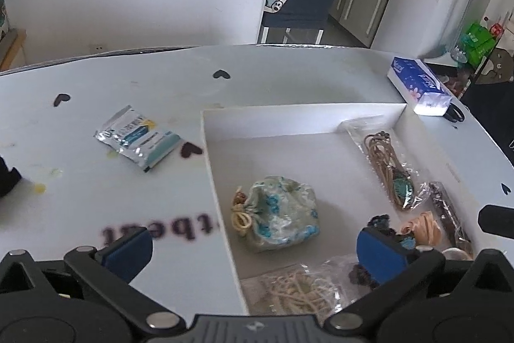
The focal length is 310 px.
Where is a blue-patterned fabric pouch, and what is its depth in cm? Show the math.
Position in the image: (277, 215)
Endpoints: (232, 218), (316, 206)
Size in pixels = sqrt((316 - 232)**2 + (218 - 206)**2) = 85 px
Real size ~ 8.1 cm
Distance from the camera = focal length * real size / size in pixels = 310 * 8.1 / 85 = 29.5 cm
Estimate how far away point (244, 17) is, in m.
1.325
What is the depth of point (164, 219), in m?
0.301
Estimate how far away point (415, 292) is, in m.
0.072
